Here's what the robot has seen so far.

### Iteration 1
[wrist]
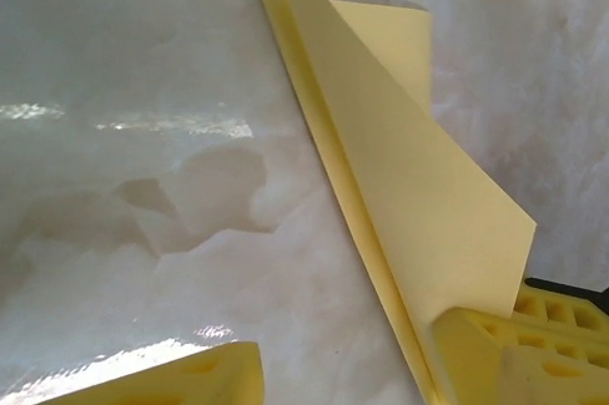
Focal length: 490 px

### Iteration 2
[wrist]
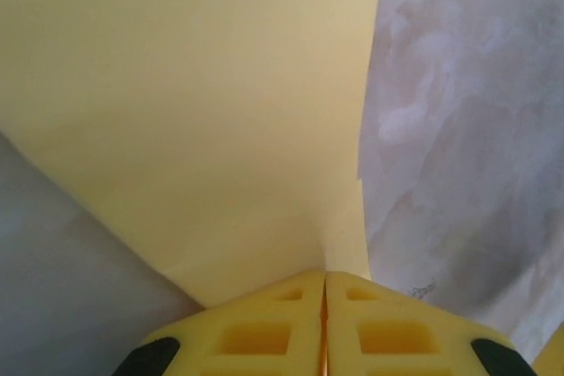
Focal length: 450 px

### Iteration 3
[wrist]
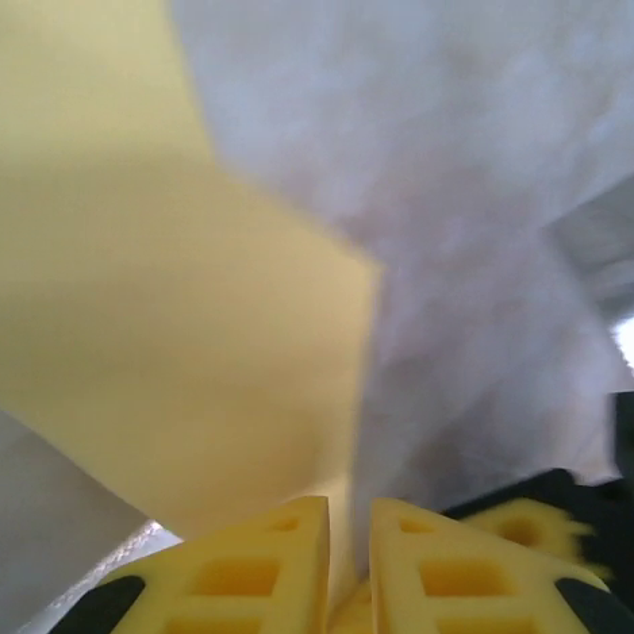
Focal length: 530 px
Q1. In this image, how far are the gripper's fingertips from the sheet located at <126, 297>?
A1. approx. 5.6 centimetres

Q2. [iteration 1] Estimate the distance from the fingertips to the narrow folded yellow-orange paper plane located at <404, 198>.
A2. approx. 6.4 centimetres

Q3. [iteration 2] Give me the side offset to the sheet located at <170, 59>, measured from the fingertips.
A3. 2.3 centimetres to the left

